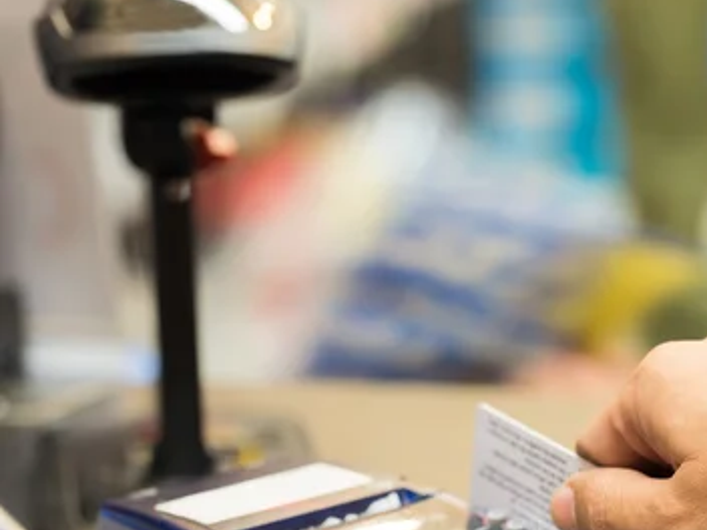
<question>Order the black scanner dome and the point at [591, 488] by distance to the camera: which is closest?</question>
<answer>the point at [591, 488]</answer>
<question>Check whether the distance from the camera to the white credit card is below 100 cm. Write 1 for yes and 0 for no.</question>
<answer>1</answer>
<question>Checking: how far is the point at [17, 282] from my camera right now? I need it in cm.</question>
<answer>roughly 96.2 cm</answer>
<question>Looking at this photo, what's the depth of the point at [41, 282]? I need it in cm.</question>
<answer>roughly 96.0 cm</answer>
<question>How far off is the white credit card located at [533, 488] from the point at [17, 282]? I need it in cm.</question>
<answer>roughly 40.1 cm</answer>
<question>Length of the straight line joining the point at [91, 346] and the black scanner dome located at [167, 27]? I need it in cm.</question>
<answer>roughly 27.6 cm</answer>
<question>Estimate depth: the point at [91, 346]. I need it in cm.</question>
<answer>roughly 98.1 cm</answer>
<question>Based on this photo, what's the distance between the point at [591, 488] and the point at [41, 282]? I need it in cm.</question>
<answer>roughly 42.5 cm</answer>
